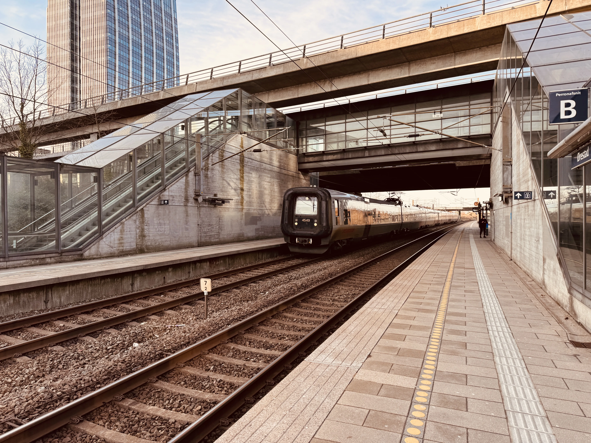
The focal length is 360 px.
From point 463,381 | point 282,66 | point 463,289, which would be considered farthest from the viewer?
point 282,66

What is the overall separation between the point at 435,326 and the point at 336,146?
830 inches

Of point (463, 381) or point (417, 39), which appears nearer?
point (463, 381)

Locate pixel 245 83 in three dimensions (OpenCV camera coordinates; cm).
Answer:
(-330, -905, 2361)

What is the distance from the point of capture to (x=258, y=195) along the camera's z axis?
21500mm

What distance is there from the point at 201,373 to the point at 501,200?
624 inches

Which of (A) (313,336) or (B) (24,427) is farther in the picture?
(A) (313,336)

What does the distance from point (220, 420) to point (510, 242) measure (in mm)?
13760

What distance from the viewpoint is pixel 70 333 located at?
5.75 metres

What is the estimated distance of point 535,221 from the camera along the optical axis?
8984mm

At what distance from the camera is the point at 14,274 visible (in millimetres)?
8695

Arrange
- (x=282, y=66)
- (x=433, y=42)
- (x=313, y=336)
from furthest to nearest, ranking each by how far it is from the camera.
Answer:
1. (x=282, y=66)
2. (x=433, y=42)
3. (x=313, y=336)

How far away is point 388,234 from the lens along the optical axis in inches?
1042

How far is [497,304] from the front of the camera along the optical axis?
22.7 feet

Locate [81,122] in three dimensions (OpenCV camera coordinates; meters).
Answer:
(-17.11, -7.93, 28.72)

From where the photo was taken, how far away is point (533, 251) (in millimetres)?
9188

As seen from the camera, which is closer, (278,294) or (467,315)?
(467,315)

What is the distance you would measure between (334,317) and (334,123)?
21.2 metres

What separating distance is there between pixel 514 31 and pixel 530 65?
501 centimetres

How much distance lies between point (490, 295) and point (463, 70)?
53.0ft

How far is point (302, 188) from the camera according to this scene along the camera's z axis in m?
15.2

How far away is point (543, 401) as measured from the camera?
10.5 ft

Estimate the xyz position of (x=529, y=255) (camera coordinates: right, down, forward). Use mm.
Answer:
(6336, 922, 9711)
